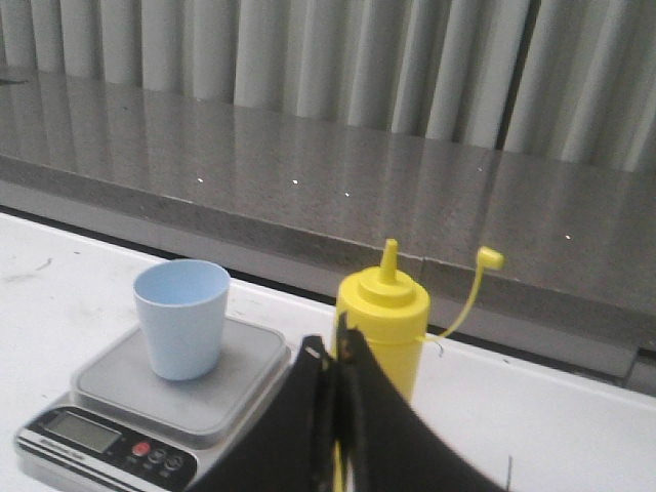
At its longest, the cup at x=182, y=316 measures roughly ten centimetres.
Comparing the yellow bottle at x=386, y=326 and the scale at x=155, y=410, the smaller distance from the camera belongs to the yellow bottle.
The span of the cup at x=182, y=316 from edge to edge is six centimetres.
